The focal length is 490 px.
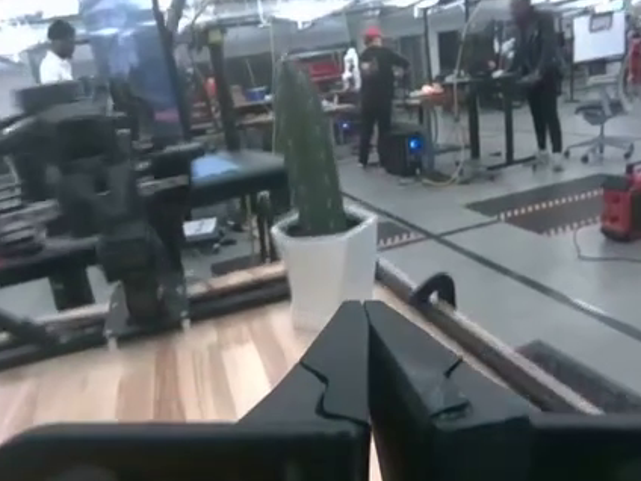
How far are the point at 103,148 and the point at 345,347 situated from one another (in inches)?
17.48

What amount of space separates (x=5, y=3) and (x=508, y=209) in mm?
3713

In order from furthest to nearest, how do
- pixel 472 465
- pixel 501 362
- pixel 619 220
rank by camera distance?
pixel 619 220 > pixel 501 362 > pixel 472 465

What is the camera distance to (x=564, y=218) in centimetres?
337.3

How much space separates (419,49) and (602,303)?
3163 mm

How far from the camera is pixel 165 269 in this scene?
2.382ft

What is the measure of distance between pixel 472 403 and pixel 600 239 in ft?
11.02

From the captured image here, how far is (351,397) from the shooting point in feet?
0.21

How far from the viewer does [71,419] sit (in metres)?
0.55

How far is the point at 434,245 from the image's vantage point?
3.26 metres

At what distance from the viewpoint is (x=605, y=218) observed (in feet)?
9.68

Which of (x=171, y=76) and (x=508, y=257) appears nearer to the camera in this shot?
(x=171, y=76)

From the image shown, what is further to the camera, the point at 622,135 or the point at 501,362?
the point at 622,135

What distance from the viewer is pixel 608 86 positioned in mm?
4756

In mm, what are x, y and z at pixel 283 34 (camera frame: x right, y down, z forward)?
(-344, -1901, 4477)

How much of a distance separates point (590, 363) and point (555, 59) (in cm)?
316.3

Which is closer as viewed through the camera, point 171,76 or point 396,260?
point 171,76

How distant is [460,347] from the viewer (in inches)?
23.23

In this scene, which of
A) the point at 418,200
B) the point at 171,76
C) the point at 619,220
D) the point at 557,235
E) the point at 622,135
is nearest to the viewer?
the point at 171,76

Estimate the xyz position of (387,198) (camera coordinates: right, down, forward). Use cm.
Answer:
(60.1, -37.5, 442.3)

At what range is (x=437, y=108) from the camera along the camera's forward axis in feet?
15.85

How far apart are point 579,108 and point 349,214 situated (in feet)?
16.36

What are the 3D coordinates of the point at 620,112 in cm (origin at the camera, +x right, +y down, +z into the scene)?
(293.4, -125.2, 479.2)
